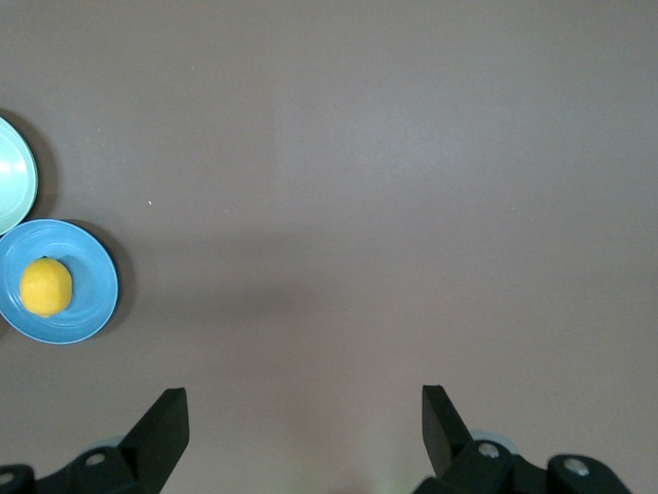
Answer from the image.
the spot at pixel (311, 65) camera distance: 573 millimetres
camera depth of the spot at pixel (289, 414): 672 millimetres
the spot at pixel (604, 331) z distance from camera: 643 millimetres
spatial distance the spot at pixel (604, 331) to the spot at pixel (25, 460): 1009 millimetres
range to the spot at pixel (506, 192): 604 millimetres
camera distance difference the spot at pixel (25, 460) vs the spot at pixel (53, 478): 587 millimetres
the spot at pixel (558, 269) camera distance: 625 millimetres
